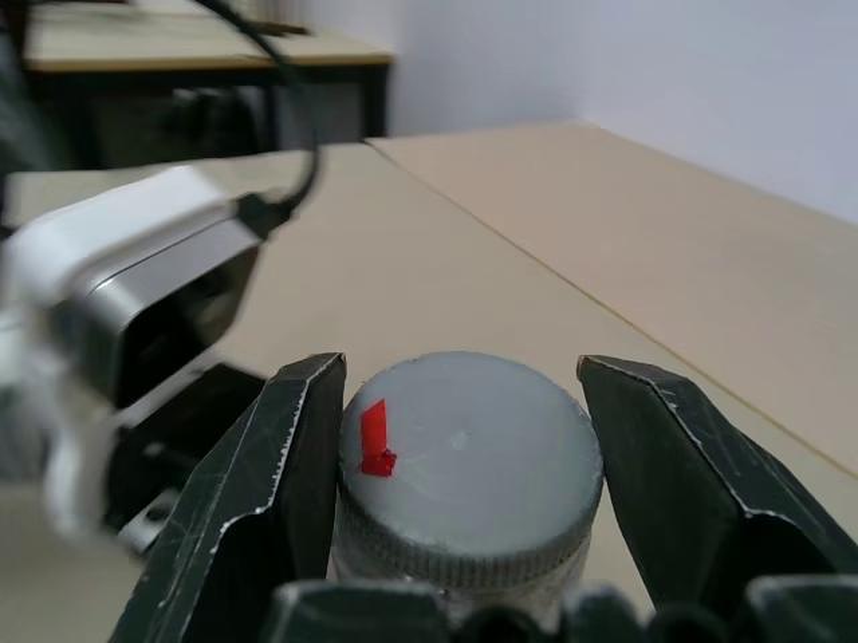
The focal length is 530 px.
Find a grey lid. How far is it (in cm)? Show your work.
Location: (461, 464)
Edges: (342, 470), (601, 470)
Span in the image = 601 - 342 = 259 px
Real span ≈ 4.1 cm
Distance from the camera = focal length × real span / span in the image = 530 × 4.1 / 259 = 8.4 cm
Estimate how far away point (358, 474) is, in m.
0.08
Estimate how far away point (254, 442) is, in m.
0.07
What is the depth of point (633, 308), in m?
0.40
